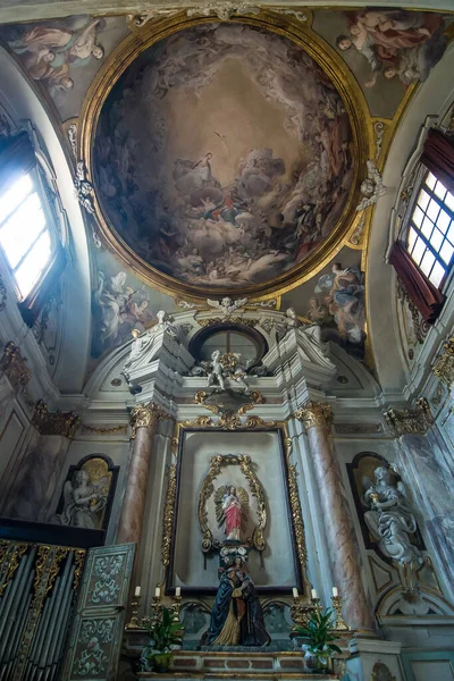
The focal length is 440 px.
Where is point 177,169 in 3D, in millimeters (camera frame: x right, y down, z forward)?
(-1542, -5333, 13789)

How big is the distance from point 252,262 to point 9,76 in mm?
7912

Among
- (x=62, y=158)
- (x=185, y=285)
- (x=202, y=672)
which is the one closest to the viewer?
(x=202, y=672)

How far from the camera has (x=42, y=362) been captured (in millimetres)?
10273

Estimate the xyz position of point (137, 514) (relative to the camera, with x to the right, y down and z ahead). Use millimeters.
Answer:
(-1716, 3356, 8508)

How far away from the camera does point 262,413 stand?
11.0m

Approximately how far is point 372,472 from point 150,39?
11665 mm

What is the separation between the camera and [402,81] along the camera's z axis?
33.2ft

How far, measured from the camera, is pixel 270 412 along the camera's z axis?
10992mm

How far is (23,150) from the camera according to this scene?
346 inches

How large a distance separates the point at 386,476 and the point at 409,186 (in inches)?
270

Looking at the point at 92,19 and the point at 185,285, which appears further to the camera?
the point at 185,285

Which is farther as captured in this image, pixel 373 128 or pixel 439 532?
pixel 373 128

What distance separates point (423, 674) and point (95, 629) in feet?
17.3

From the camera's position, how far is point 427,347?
9727mm

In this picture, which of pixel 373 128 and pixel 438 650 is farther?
pixel 373 128

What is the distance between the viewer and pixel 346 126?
38.1 feet

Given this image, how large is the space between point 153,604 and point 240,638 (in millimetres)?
1477

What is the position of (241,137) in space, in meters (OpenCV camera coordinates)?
(0.44, -6.22, 13.55)

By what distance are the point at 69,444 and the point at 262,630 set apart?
5.92 m

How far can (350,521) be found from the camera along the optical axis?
28.5 ft

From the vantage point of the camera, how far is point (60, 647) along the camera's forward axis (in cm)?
580

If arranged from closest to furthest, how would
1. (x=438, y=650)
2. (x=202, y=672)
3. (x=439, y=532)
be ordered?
(x=202, y=672)
(x=438, y=650)
(x=439, y=532)
